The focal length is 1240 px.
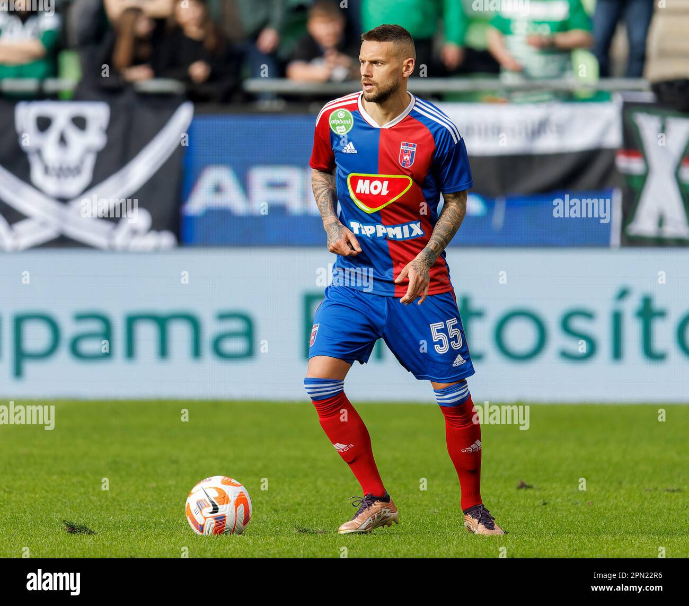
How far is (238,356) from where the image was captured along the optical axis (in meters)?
12.1

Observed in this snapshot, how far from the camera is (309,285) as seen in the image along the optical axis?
1220cm

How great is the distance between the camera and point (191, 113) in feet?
40.7

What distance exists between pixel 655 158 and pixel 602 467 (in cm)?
431

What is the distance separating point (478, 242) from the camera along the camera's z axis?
12.3m

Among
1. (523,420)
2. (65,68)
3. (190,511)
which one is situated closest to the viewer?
(190,511)

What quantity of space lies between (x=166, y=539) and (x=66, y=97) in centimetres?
773

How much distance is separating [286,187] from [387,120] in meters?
6.03

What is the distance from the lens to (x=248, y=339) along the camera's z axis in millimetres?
12102

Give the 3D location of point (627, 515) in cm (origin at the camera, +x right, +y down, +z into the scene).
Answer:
(163, 122, 714)

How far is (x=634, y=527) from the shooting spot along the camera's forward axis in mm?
6730

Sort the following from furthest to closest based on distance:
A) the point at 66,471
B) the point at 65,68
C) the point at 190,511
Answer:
the point at 65,68, the point at 66,471, the point at 190,511

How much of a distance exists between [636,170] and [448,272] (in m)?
6.23

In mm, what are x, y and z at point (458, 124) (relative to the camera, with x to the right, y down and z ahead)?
(1121, -1748, 12195)

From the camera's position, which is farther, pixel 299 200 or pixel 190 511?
pixel 299 200

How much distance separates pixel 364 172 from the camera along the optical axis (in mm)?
6406

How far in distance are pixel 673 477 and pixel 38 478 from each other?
432 centimetres

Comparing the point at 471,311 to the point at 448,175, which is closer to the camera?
the point at 448,175

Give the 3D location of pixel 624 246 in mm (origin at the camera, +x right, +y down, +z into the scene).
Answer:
(2745, -556, 12180)

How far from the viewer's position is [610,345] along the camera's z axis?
11922mm

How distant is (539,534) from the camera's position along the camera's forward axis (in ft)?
21.0

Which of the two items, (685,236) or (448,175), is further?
(685,236)

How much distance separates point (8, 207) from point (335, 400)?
684 centimetres
